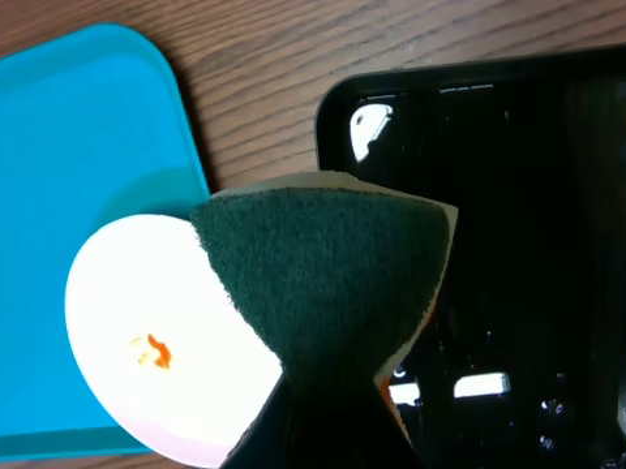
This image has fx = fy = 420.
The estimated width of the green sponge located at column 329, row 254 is 0.037 metres.
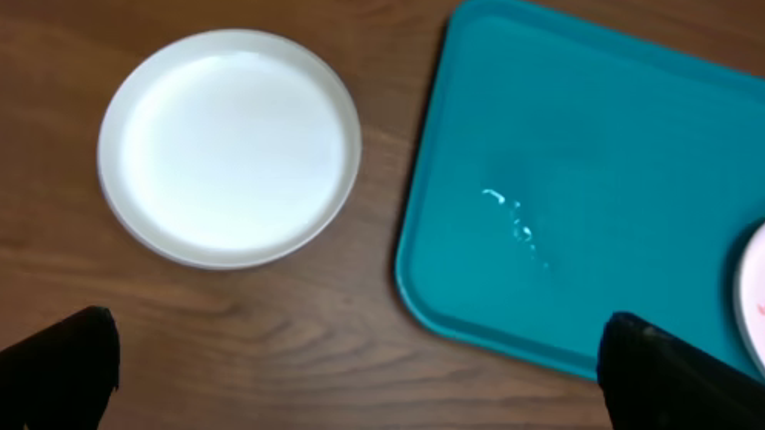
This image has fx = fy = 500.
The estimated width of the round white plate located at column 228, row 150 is 0.186 metres.
